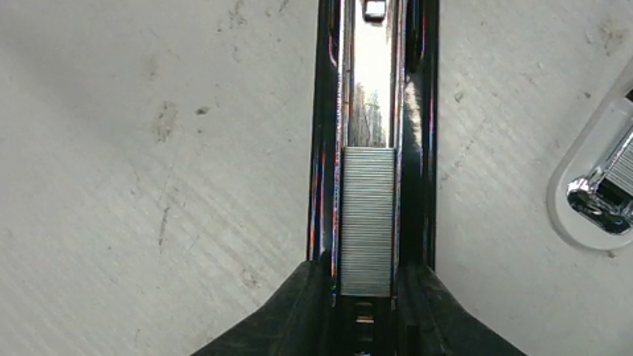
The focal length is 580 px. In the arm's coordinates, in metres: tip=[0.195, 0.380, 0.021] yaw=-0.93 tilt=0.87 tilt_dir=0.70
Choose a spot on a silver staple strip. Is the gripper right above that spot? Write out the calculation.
Silver staple strip: pixel (369, 162)
Spot straight below the gripper: (363, 274)
Offset right in the picture ≈ 0.002 m
Offset up in the picture ≈ 0.028 m
Picture right, in the arm's axes = (cos(yaw), sin(yaw)) = (cos(-0.93), sin(-0.93)) = (0.598, -0.802)
Picture up, in the arm's axes = (-sin(yaw), cos(yaw)) = (0.802, 0.598)
Move = offset right · picture right + offset up · picture up = 0.002 · (0.598, -0.802) + 0.028 · (0.802, 0.598) = (0.024, 0.015) m
Target = tip + move = (0.195, 0.380) + (0.024, 0.015) = (0.219, 0.395) m
Distance to move = √(0.024² + 0.015²) = 0.028 m
Lined up (within 0.02 m)? 0.028 ≥ 0.02, so no
